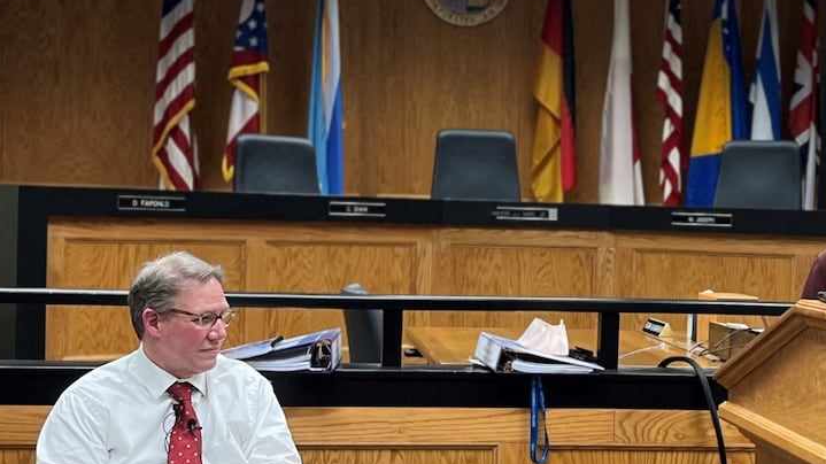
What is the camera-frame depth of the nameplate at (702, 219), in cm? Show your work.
Edge pixels: (671, 218), (732, 221)
Real span parallel to the image plane ≈ 26.7 cm
Apparent span = √((732 - 671)² + (221 - 218)²) = 61 px
Focal length ≈ 1820 px
Depth = focal length × real span / apparent span = 1820 × 26.7 / 61 = 796.6 cm
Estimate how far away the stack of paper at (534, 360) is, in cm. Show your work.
Edge pixels: (479, 335), (603, 370)
Real span parallel to the image plane ≈ 26.5 cm
Apparent span = √((603 - 479)² + (370 - 335)²) = 129 px
Depth = focal length × real span / apparent span = 1820 × 26.5 / 129 = 373.9 cm
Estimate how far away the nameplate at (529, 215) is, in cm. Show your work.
Edge pixels: (491, 212), (558, 215)
Real span parallel to the image plane ≈ 28.2 cm
Apparent span = √((558 - 491)² + (215 - 212)²) = 67 px
Depth = focal length × real span / apparent span = 1820 × 28.2 / 67 = 766.0 cm
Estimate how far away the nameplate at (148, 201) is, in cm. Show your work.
Edge pixels: (116, 200), (186, 203)
Real span parallel to the image plane ≈ 27.7 cm
Apparent span = √((186 - 116)² + (203 - 200)²) = 70 px
Depth = focal length × real span / apparent span = 1820 × 27.7 / 70 = 720.2 cm
